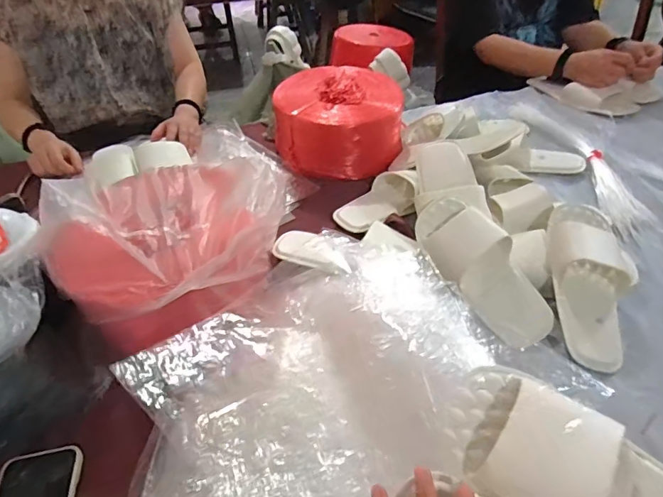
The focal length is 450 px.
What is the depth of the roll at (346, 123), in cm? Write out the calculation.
Opposite edges: (271, 107), (404, 107)
Physical span ~ 27.4 cm
Span in the image = 404 - 271 = 133 px
Distance from the camera = focal length * physical span / span in the image = 450 * 27.4 / 133 = 92.7 cm
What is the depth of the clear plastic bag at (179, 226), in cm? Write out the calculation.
Opposite edges: (42, 262), (286, 185)
Physical span ~ 34.4 cm
Span in the image = sqrt((286 - 42)**2 + (262 - 185)**2) = 256 px
Distance from the camera = focal length * physical span / span in the image = 450 * 34.4 / 256 = 60.5 cm
